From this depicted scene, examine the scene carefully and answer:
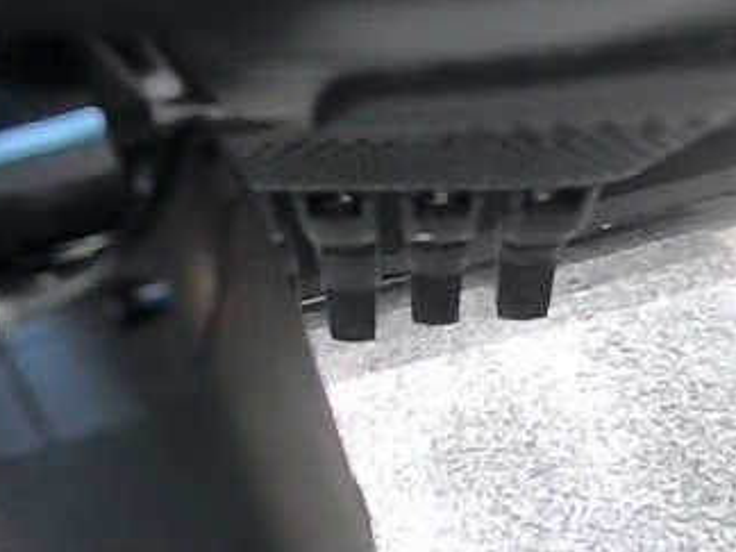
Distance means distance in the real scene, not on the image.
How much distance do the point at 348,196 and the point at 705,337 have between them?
1.720 ft

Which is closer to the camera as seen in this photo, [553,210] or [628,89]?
[628,89]

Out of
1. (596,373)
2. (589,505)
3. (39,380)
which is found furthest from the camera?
(596,373)

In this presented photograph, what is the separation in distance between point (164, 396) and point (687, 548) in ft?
1.525

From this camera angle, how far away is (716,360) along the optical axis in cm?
53.7

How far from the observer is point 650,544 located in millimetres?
431

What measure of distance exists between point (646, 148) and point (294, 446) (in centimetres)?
5.1

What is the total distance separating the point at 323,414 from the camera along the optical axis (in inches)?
2.96

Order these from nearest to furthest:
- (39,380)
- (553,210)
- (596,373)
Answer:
(39,380) < (553,210) < (596,373)

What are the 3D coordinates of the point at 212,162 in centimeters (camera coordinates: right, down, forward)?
(-1.4, -1.0, 6.5)

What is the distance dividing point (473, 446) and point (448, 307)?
386 millimetres

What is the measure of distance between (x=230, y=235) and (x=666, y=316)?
0.578m

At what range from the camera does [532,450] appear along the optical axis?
1.625 ft

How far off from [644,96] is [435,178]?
2.8 cm

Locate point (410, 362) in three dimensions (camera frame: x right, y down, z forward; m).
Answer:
(0.035, 0.074, 0.578)

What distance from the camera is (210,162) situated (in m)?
0.065

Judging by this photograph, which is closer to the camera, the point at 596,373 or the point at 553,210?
the point at 553,210

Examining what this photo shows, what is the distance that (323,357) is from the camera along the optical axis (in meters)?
0.594

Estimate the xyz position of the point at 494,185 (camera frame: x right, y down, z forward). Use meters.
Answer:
(0.015, -0.011, 0.087)

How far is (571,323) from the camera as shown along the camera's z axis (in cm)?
58.5

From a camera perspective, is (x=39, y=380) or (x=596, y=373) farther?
(x=596, y=373)

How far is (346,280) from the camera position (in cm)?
13.8

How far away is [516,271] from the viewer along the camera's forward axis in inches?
5.21
